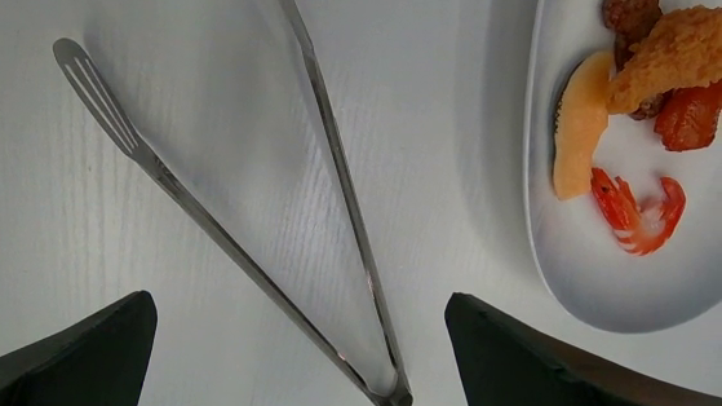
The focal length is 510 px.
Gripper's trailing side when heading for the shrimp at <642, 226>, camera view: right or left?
left
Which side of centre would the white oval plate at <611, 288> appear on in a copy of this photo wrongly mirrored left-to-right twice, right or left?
right
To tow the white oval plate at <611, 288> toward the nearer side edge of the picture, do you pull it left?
no
